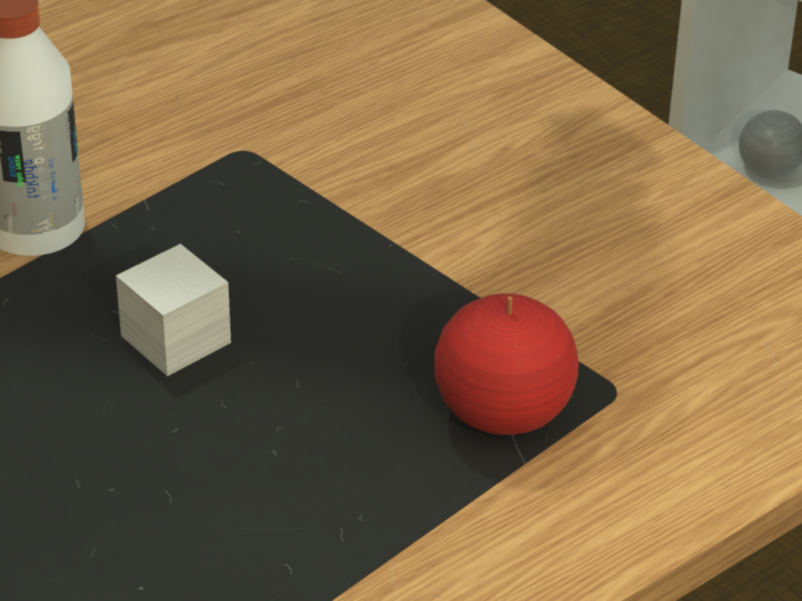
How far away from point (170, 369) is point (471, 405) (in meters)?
0.171

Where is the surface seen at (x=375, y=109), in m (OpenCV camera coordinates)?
(-0.016, -0.117, 1.407)

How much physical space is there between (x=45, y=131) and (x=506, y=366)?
29.5 centimetres

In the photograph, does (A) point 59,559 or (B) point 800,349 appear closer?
(A) point 59,559

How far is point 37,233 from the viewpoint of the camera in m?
1.284

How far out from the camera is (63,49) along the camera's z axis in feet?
4.770

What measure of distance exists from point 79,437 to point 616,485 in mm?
277

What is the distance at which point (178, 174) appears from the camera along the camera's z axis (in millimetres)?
1354

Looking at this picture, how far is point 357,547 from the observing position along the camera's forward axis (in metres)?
1.122

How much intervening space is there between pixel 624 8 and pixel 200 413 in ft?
5.479

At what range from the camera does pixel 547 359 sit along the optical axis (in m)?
1.145

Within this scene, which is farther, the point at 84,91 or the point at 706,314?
the point at 84,91

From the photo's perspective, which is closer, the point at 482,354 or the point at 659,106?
the point at 482,354

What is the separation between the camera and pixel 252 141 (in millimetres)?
1381

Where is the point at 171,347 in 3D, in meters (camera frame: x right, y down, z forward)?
(-0.121, 0.025, 1.207)

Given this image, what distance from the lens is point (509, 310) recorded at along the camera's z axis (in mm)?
1151

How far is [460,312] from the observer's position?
116.9 centimetres
